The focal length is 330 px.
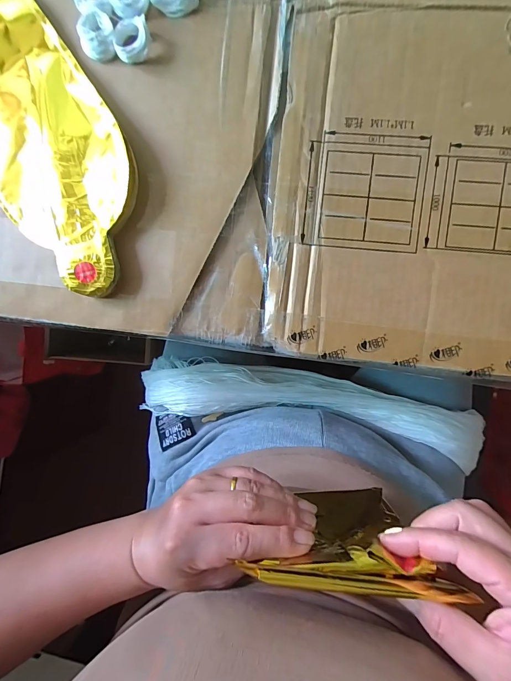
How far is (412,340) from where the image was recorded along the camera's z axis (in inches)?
9.42

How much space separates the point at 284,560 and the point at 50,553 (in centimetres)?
18.7

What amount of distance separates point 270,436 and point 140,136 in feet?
0.97

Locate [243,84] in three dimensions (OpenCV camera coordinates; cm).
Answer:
(-0.9, -18.8, 24.4)

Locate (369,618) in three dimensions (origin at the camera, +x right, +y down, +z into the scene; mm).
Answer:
(72, 174, 207)

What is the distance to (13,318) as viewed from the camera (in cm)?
26.9

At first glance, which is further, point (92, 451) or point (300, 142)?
point (92, 451)

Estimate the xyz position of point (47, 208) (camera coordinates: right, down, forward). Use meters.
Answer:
(-0.162, -0.103, 0.258)

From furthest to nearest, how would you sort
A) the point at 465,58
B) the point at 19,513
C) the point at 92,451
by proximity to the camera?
the point at 92,451 → the point at 19,513 → the point at 465,58

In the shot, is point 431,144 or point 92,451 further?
point 92,451

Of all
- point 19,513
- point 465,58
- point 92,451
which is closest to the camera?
point 465,58

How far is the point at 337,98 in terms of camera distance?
237 mm

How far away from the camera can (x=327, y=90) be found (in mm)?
237

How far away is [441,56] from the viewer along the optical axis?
8.96 inches

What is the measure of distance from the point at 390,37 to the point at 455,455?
16.72 inches

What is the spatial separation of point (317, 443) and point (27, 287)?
29.7 centimetres

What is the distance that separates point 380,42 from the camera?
232 mm

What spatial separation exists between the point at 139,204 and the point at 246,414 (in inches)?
10.17

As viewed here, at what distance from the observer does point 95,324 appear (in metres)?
0.26

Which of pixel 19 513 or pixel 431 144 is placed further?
pixel 19 513

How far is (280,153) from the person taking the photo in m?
0.24

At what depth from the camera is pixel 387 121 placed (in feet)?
0.77

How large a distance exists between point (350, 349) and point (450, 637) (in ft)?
0.56
